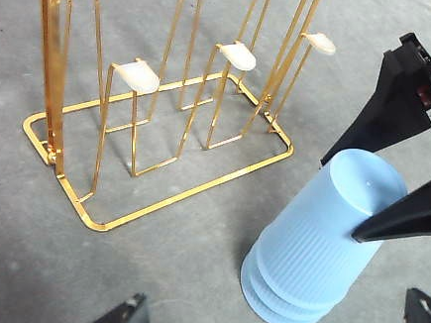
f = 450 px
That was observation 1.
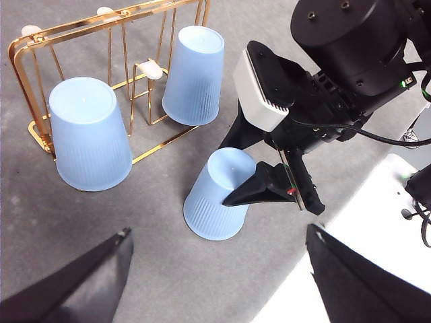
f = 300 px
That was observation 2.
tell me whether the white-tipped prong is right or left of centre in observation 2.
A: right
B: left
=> B
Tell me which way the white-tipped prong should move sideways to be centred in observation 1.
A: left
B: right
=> A
